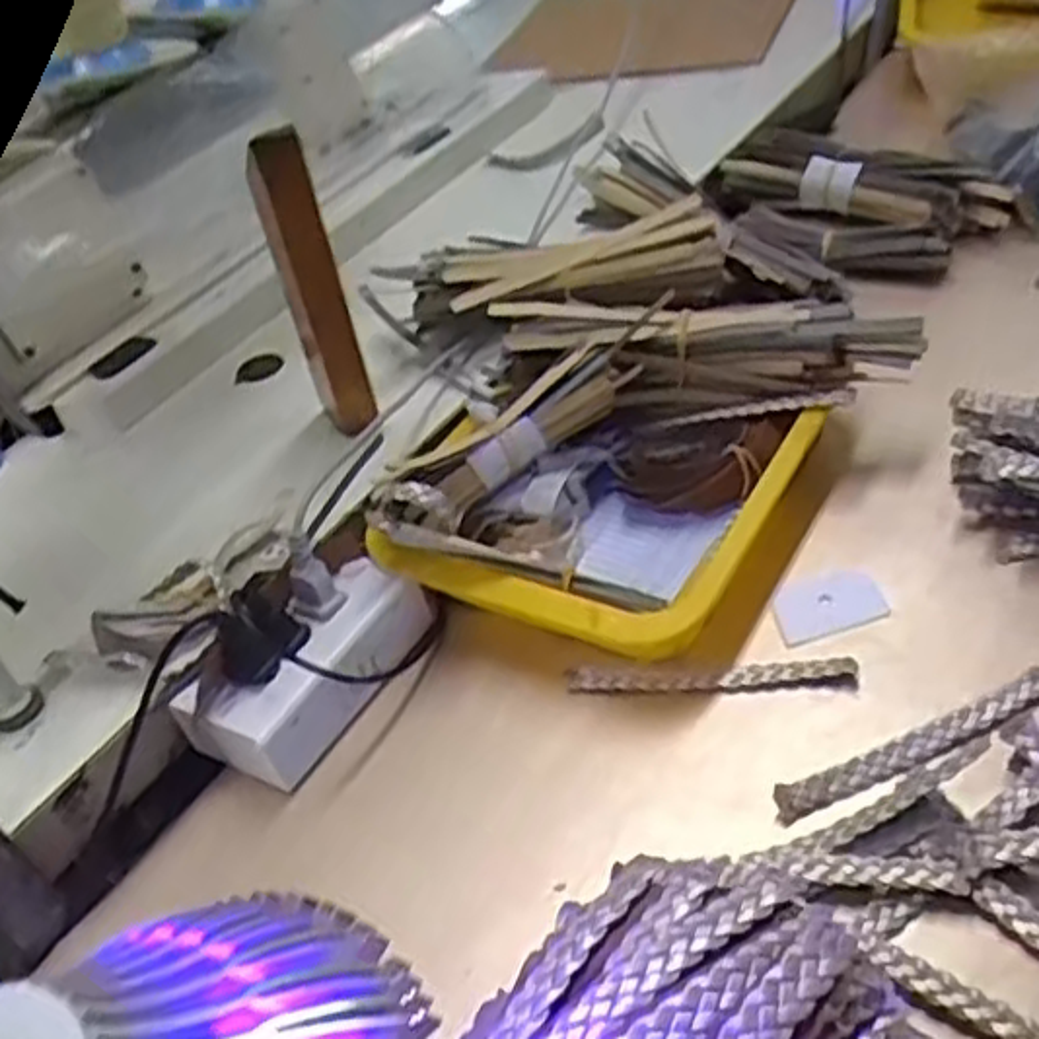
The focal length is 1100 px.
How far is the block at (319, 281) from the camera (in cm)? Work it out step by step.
Opposite edges: (265, 132), (355, 435)
Physical size ≈ 17.9 cm
Size in the image = √((355 − 265)² + (435 − 132)²) = 316 px
Depth = focal length × physical size ÷ size in the image = 1100 × 17.9 ÷ 316 = 62.3 cm
